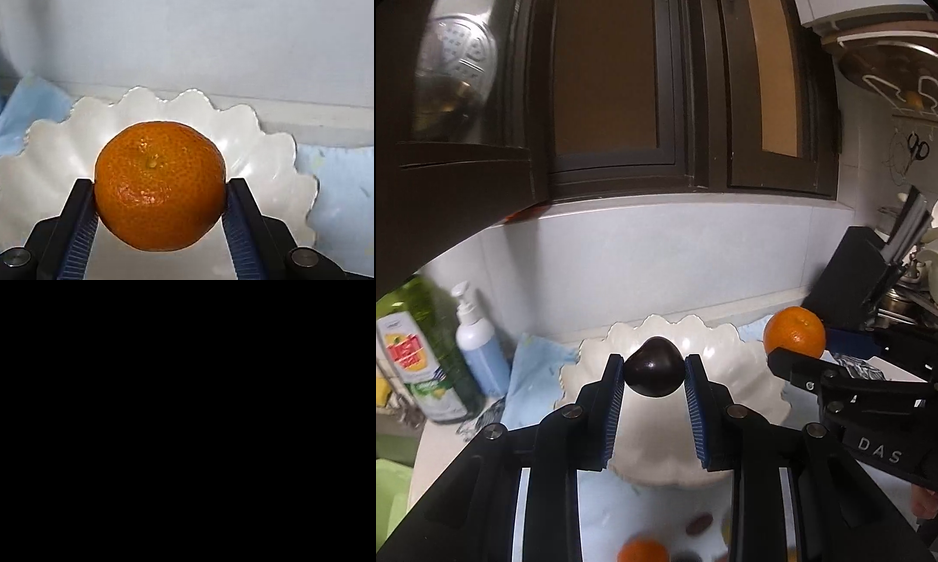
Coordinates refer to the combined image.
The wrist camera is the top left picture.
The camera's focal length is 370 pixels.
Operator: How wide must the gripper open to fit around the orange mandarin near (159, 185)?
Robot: I'd say 4.1 cm.
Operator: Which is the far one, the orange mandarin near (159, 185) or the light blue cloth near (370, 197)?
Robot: The more distant is the light blue cloth.
